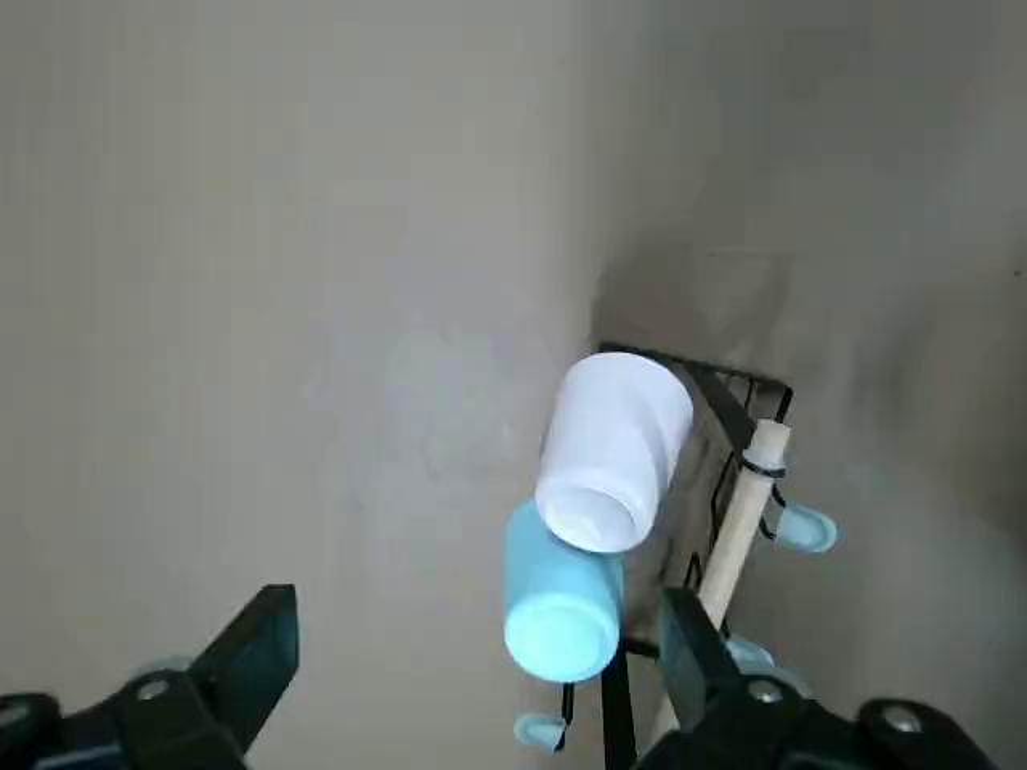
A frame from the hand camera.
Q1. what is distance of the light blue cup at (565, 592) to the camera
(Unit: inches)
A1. Approximately 11.7in.

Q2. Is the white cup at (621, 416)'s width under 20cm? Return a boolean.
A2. True

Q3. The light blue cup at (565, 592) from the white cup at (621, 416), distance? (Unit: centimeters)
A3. Approximately 8.9cm.

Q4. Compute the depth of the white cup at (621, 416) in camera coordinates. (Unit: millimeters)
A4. Approximately 306mm.

